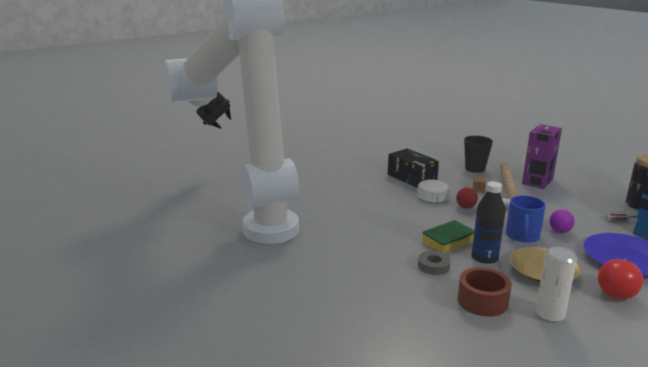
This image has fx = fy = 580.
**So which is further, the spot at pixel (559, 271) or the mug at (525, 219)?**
The mug at (525, 219), I'd say.

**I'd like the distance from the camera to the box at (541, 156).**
The box at (541, 156) sits about 1.60 m away.

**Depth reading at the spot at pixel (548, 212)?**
It's about 1.49 m away.

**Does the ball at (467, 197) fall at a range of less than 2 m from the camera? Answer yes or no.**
yes

